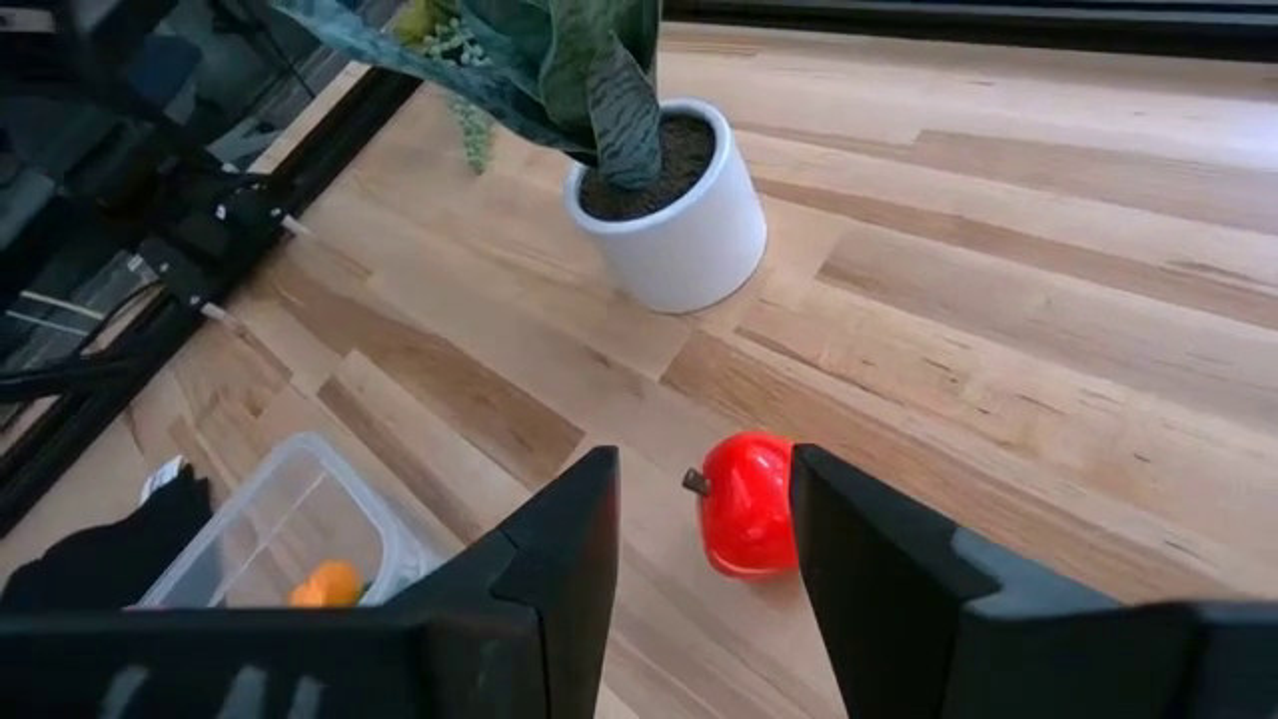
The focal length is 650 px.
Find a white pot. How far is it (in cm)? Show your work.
Location: (681, 252)
Edges: (608, 259), (744, 165)
Span in the image = sqrt((744 - 608)**2 + (259 - 165)**2) = 165 px
Physical span ~ 8.5 cm
Depth = focal length * physical span / span in the image = 650 * 8.5 / 165 = 33.5 cm
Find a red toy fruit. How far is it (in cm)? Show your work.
Location: (739, 482)
Edges: (736, 436), (742, 576)
Span in the image = sqrt((742 - 736)**2 + (576 - 436)**2) = 140 px
Physical span ~ 5.5 cm
Depth = focal length * physical span / span in the image = 650 * 5.5 / 140 = 25.5 cm
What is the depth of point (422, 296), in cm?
49.0
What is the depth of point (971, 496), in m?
0.265
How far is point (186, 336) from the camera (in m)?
0.609
